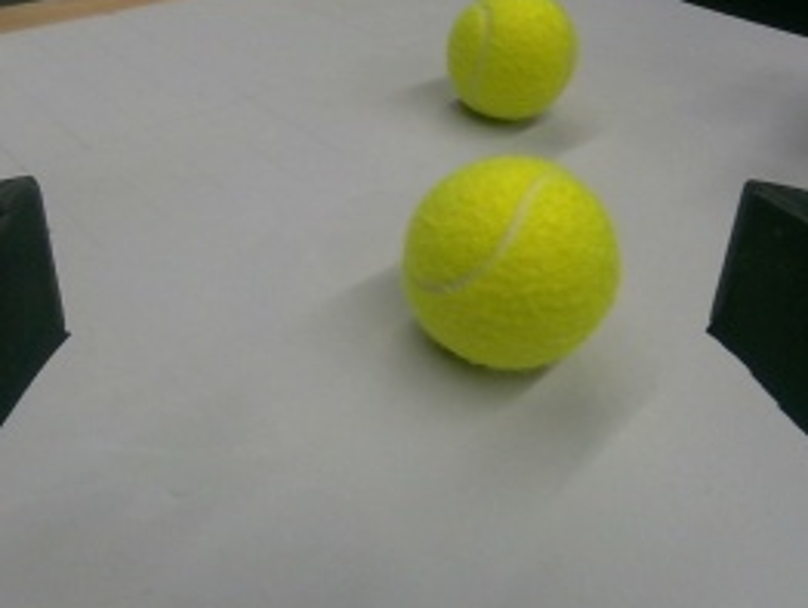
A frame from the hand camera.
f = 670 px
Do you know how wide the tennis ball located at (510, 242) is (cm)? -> 6.4
